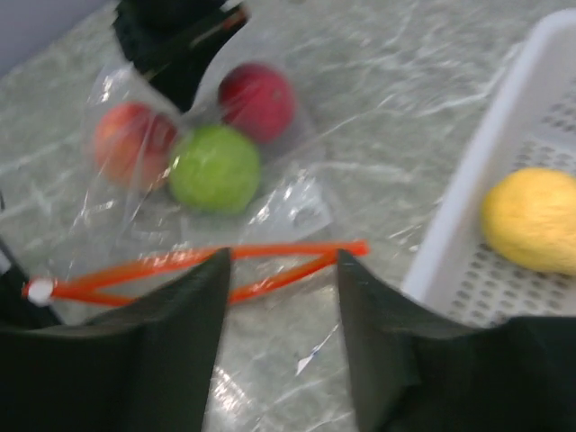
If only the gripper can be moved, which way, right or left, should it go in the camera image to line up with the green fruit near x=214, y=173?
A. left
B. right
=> A. left
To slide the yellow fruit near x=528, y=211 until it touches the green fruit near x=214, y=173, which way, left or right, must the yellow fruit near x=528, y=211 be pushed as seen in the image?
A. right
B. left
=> B. left
